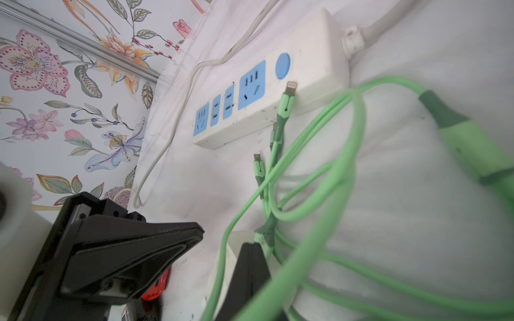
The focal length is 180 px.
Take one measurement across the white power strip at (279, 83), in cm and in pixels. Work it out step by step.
Real size ≈ 16.8 cm
Endpoints: (192, 141), (341, 44)
Apparent size = √((341 − 192)² + (141 − 44)²) = 178 px
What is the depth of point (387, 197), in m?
0.089
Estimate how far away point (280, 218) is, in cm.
12.1
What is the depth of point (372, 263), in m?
0.088
